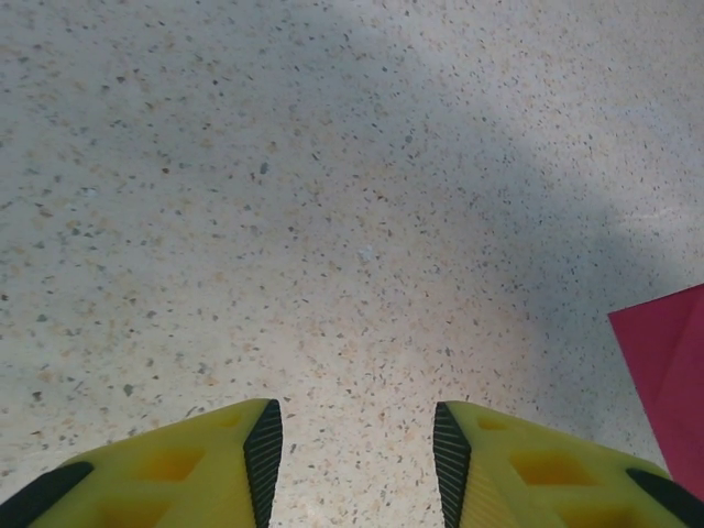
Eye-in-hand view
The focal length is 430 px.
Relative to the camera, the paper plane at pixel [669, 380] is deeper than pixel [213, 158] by 5.1 cm.
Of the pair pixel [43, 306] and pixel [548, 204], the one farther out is pixel [548, 204].
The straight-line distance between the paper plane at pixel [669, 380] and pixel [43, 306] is 29.9 cm.
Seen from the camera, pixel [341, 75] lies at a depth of 21.6 cm.
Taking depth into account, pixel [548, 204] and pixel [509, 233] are 4.5 cm apart.
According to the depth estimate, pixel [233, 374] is 17.8 cm from the camera.
